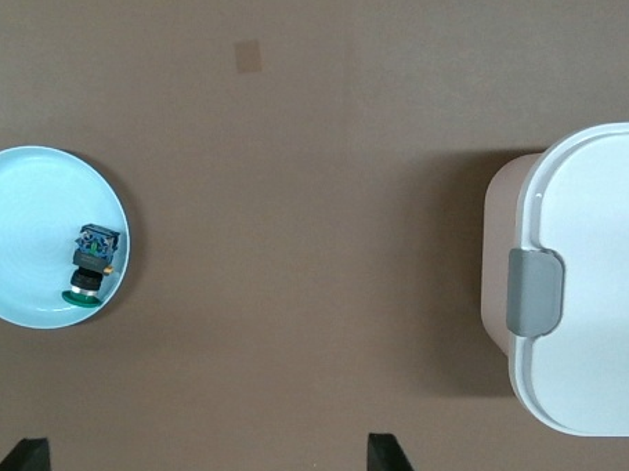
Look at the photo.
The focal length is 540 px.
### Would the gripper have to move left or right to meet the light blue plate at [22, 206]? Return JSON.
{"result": "left"}

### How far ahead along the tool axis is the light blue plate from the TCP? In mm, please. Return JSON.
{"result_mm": 385}

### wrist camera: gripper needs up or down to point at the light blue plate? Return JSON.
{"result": "up"}

